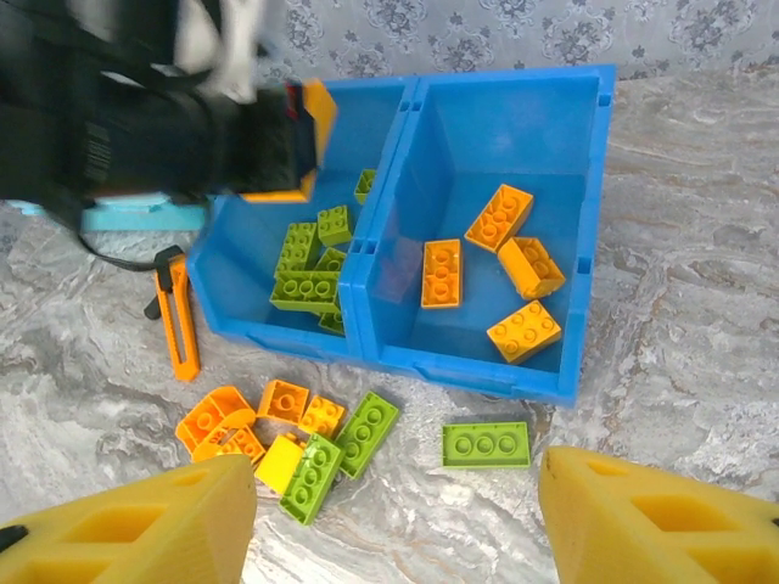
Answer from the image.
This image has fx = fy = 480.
**Question:** After a horizontal flip of the image, would the single green brick @ 488,444 sit on the right side of the loose legos?
**Answer:** no

**Question:** If the single green brick @ 488,444 and the loose legos traded places in a tray, with the loose legos moving to where the single green brick @ 488,444 is, which way in the image would the loose legos move, right or left?
**Answer:** right

